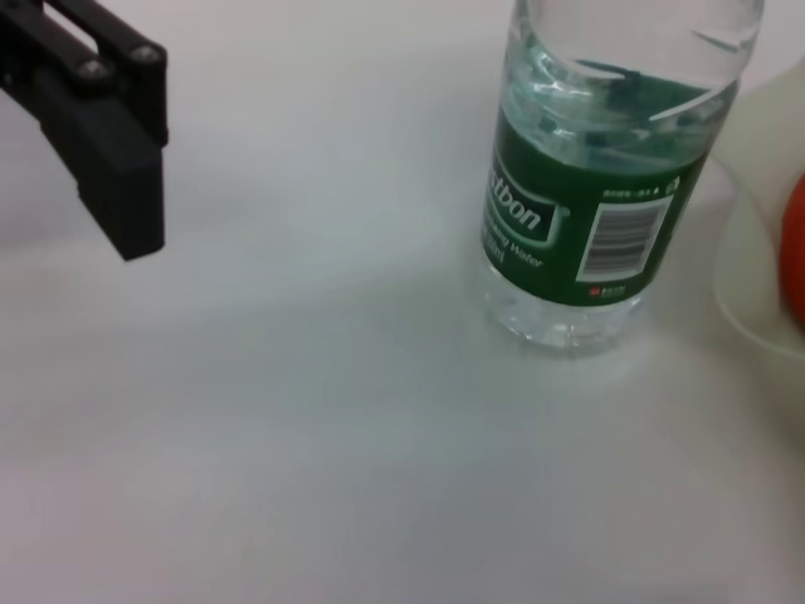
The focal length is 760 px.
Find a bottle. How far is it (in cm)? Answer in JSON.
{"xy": [621, 87], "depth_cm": 17.6}
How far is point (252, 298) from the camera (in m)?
0.27
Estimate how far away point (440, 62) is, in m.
0.37
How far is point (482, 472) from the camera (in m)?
0.22
